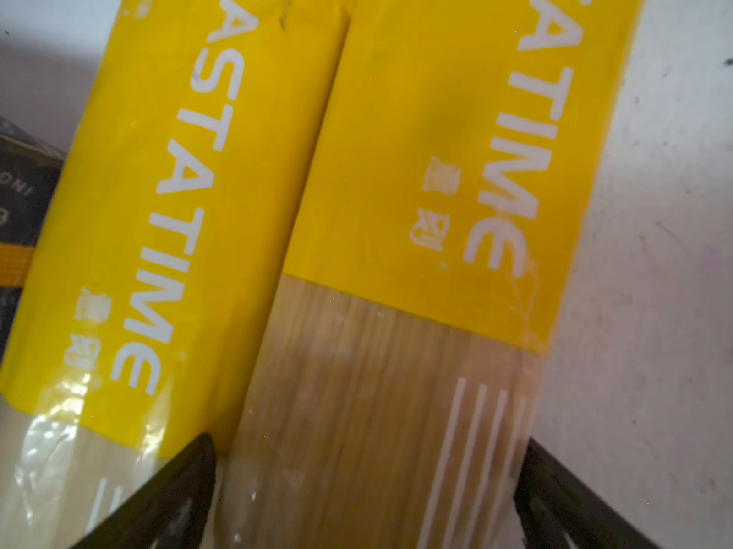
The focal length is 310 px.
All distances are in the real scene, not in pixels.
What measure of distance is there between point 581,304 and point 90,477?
0.157 meters

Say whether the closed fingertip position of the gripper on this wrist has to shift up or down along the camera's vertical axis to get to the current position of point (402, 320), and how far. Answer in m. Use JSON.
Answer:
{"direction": "up", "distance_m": 0.039}

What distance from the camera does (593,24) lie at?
0.081 metres

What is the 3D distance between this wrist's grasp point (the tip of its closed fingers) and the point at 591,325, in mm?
83

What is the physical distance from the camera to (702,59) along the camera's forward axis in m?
0.101

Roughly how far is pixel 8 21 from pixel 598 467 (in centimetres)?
29.4

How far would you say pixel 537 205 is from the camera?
80 mm

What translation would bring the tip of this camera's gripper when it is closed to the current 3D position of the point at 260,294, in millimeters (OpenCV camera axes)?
(-29, -44, 2)

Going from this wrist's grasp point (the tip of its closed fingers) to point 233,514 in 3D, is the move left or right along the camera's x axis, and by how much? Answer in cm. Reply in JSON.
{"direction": "left", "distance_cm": 3.2}

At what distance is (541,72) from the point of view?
3.18 inches

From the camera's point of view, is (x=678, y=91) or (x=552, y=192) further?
(x=678, y=91)

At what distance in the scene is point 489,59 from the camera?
0.082 metres

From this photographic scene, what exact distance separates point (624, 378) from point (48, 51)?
25.8 centimetres

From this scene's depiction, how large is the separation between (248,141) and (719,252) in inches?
5.70

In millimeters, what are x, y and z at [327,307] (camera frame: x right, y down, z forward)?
(-11, 8, 83)

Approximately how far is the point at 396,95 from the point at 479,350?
0.067 metres

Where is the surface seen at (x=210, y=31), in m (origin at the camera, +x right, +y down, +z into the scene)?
(-0.048, -0.070, 0.092)

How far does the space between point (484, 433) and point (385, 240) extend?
2.03 inches

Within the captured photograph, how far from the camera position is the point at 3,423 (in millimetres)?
91

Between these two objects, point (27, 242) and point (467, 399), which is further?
point (27, 242)

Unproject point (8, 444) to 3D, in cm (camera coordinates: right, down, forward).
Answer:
(-10.9, 4.9, 9.0)

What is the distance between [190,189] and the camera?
89 millimetres

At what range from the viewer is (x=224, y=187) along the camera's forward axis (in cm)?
8.9

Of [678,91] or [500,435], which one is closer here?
[500,435]

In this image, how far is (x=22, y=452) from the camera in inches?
3.48
